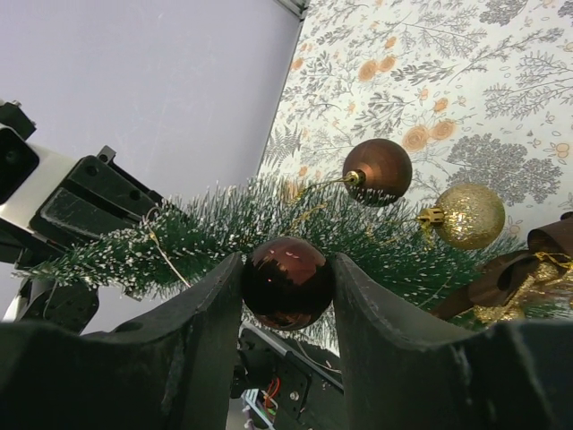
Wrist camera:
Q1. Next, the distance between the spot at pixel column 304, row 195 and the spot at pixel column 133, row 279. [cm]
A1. 10

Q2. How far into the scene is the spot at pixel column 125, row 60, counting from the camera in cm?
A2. 67

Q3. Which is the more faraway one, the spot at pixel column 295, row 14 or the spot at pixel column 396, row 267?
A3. spot at pixel column 295, row 14

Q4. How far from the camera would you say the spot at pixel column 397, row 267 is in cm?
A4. 20

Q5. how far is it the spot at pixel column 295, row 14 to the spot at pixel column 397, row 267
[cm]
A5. 86

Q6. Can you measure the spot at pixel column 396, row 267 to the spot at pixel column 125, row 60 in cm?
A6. 68

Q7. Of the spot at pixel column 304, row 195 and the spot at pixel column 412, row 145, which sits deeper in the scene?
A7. spot at pixel column 412, row 145

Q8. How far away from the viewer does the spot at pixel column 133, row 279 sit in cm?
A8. 16

